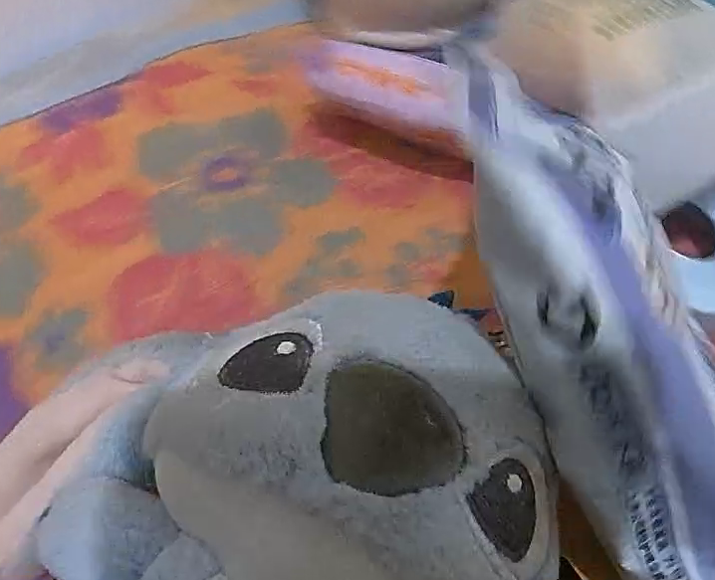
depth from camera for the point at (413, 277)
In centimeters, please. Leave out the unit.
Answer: 19.0
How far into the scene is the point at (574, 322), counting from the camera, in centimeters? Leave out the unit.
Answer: 9.4
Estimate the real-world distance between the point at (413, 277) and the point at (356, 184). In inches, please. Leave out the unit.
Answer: 1.7
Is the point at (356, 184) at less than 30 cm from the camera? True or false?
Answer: True
